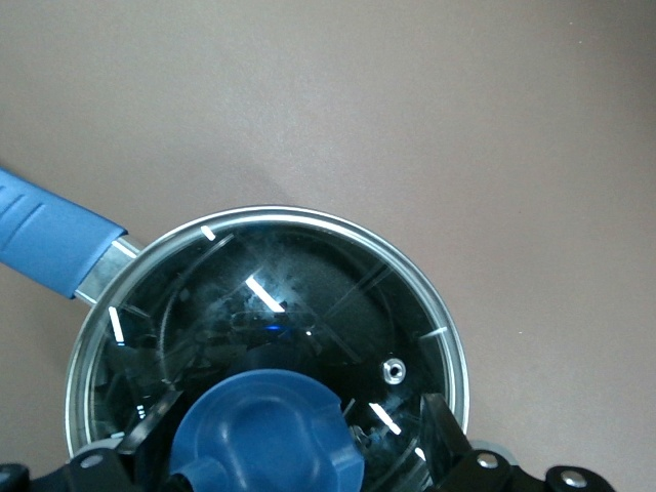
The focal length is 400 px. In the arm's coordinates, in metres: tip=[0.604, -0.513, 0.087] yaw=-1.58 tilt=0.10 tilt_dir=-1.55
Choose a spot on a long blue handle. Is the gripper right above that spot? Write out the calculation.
Long blue handle: at (53, 240)
Spot straight below the gripper: (306, 400)
Error right in the picture: about -0.104 m
Error up in the picture: about 0.068 m
Picture right, in the arm's axes = (cos(yaw), sin(yaw)) = (cos(-1.58), sin(-1.58)) = (-0.009, -1.000)
Picture up, in the arm's axes = (-sin(yaw), cos(yaw)) = (1.000, -0.009)
Move = error right * picture right + error up * picture up = -0.104 * (-0.009, -1.000) + 0.068 * (1.000, -0.009) = (0.069, 0.103) m
Target = tip + move = (0.604, -0.513) + (0.069, 0.103) = (0.673, -0.410) m
Length of the move = sqrt(0.069^2 + 0.103^2) = 0.124 m
Lined up (within 0.02 m)? 0.124 >= 0.02, so no
